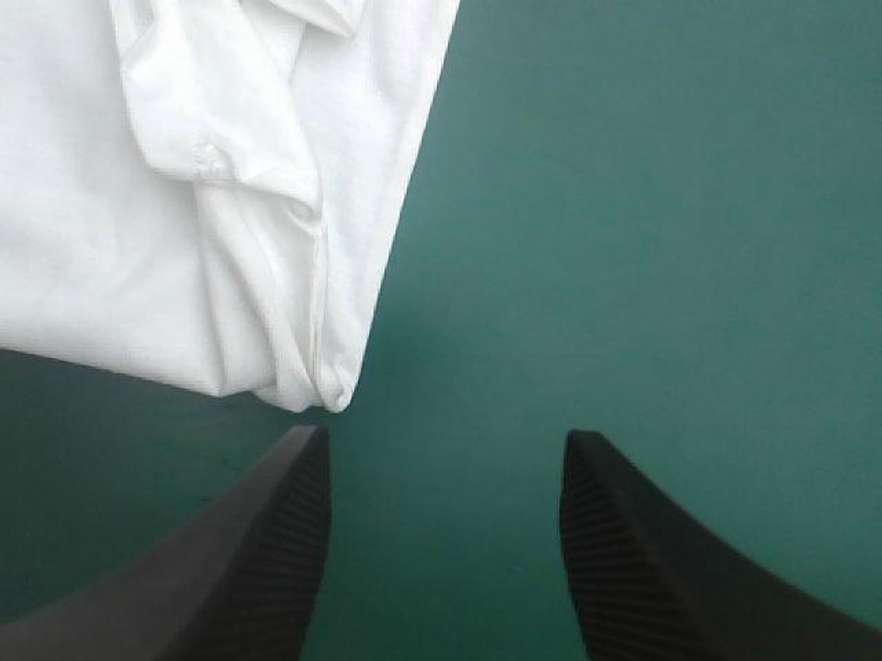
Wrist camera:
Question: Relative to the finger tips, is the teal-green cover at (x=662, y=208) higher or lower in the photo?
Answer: higher

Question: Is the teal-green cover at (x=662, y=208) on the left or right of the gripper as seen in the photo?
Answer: right

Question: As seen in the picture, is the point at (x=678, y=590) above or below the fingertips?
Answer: below

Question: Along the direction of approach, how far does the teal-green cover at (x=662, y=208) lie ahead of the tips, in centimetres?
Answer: 16.7

